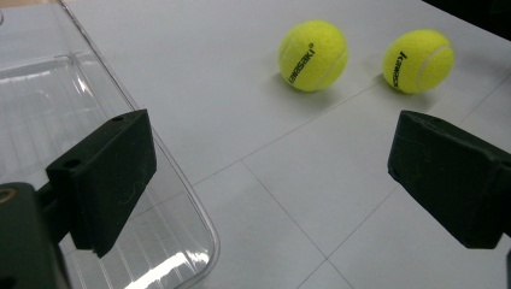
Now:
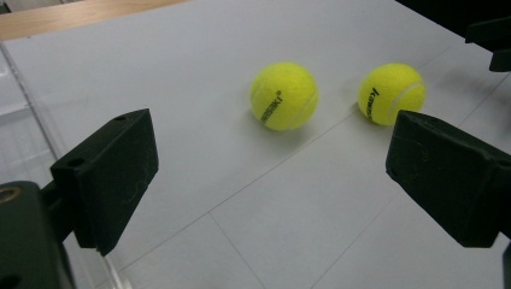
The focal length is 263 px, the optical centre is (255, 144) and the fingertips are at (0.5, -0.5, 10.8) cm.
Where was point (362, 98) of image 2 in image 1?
[388, 64]
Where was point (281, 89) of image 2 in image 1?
[314, 41]
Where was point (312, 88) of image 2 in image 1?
[344, 44]
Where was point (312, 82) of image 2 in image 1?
[343, 39]
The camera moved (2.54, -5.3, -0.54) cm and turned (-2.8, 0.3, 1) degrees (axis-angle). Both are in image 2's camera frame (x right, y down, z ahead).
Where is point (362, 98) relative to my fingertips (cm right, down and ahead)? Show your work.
In image 1: (388, 64)
Lens distortion: small
Without the rotation = (388, 64) rotated by (2.8, -0.3, -1) degrees = (387, 48)
Disparity in y = 48 - 98 = -50 px
Pixels from centre = 48 - 144 = -96 px
Depth = (focal length * move down - pixels from centre * move ahead) / disparity = (263 * (-5.3) - (-96) * (-0.54)) / (-50) = (-1393.9 - 51.84) / (-50) = -1445.74 / (-50) = 28.9 cm
Right of the camera = (x - centre x) * depth / focal length = (362 - 255) * 28.9 / 263 = 11.8 cm
Down from the camera = (y - centre y) * depth / focal length = (98 - 144) * 28.9 / 263 = -5.1 cm
Offset = (right, down, depth) - fingertips = (11.8, -5.1, 28.9) - (0.5, -0.5, 10.8) = (11.3, -4.6, 18.1) cm
Between the fingers? no
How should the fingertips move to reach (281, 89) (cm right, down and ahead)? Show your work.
In image 1: (314, 41)
Lens distortion: small
Without the rotation = (314, 41) rotated by (2.8, -0.3, -1) degrees = (312, 25)
Disparity in y = 25 - 89 = -64 px
Pixels from centre = 25 - 144 = -119 px
Depth = (focal length * move down - pixels from centre * move ahead) / disparity = (263 * (-5.3) - (-119) * (-0.54)) / (-64) = (-1393.9 - 64.26) / (-64) = -1458.16 / (-64) = 22.8 cm
Right of the camera = (x - centre x) * depth / focal length = (281 - 255) * 22.8 / 263 = 2.3 cm
Down from the camera = (y - centre y) * depth / focal length = (89 - 144) * 22.8 / 263 = -4.8 cm
Offset = (right, down, depth) - fingertips = (2.3, -4.8, 22.8) - (0.5, -0.5, 10.8) = (1.8, -4.3, 12.0) cm
Between the fingers? no
